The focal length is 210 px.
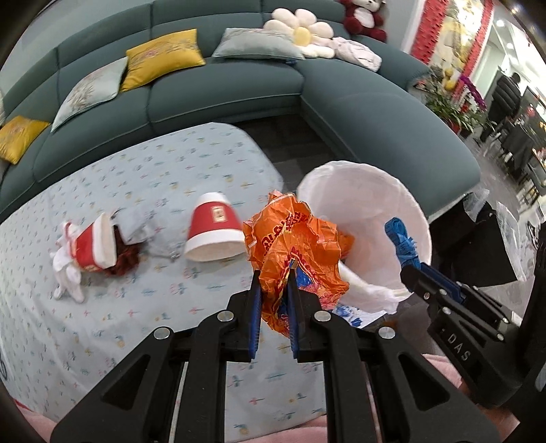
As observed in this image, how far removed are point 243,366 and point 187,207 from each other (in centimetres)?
24.4

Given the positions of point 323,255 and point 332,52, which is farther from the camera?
point 332,52

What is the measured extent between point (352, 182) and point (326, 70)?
2.641 ft

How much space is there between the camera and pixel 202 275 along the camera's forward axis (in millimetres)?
260

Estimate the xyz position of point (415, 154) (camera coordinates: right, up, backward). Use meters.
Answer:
(0.446, 0.213, -0.529)

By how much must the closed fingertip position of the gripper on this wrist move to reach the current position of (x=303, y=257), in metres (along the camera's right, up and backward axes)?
(0.021, 0.009, -0.016)

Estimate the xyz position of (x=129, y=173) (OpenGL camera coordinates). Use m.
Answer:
(-0.291, 0.098, -0.345)

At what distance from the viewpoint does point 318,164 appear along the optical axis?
1020 millimetres

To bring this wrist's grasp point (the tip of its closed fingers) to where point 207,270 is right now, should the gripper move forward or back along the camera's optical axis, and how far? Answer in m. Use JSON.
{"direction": "forward", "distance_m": 0.134}

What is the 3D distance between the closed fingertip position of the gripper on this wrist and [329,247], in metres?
0.053

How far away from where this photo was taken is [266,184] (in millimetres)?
347

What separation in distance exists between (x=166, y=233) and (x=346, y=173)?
0.323 meters

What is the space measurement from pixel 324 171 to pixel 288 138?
2.860 feet

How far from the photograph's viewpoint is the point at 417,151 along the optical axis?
1.764 ft

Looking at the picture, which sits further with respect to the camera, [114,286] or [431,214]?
[431,214]

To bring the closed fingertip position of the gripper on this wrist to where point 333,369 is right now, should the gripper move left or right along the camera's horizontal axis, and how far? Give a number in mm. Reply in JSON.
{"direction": "right", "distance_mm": 18}

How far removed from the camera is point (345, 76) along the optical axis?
2.627ft

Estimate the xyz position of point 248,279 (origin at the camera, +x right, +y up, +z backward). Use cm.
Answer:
(-3.3, -7.5, -26.2)

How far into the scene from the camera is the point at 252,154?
0.387m

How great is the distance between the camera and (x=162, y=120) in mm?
677

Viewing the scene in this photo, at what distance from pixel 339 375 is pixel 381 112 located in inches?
31.99

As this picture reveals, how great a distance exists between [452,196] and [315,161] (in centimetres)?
68.2

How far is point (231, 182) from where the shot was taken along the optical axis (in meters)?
0.344

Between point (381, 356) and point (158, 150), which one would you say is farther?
point (158, 150)

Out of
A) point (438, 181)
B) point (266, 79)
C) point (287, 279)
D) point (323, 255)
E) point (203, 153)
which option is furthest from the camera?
point (266, 79)

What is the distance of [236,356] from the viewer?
65 millimetres

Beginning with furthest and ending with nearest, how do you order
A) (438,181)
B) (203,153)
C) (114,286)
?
(438,181), (203,153), (114,286)
